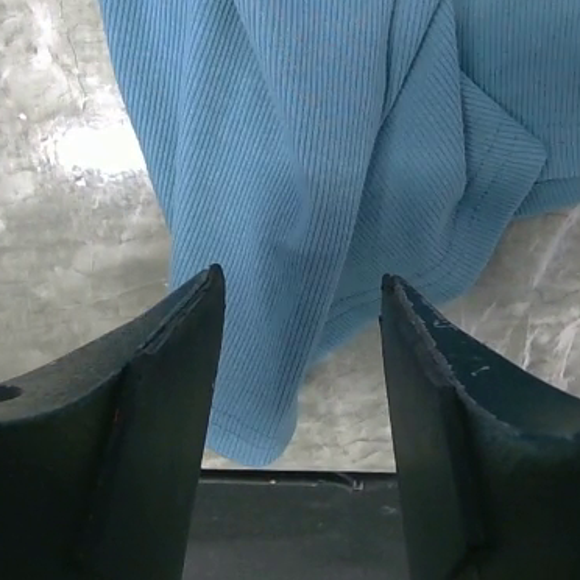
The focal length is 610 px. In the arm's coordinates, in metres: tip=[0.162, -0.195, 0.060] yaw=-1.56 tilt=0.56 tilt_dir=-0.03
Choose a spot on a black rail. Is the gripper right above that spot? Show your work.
Black rail: at (297, 521)
Spot straight below the gripper: (303, 251)
Error right in the image: about -0.004 m
Error up in the image: about -0.130 m
Image right, in the arm's axes = (cos(yaw), sin(yaw)) = (cos(-1.56), sin(-1.56)) = (0.011, -1.000)
Image up, in the arm's axes = (-sin(yaw), cos(yaw)) = (1.000, 0.011)
Move = error right * image right + error up * image up = -0.004 * (0.011, -1.000) + (-0.130) * (1.000, 0.011) = (-0.130, 0.003) m
Target = tip + move = (0.162, -0.195) + (-0.130, 0.003) = (0.032, -0.192) m
Distance to move = sqrt((-0.130)^2 + 0.003^2) = 0.130 m
Lined up (within 0.02 m)? 0.130 >= 0.02, so no
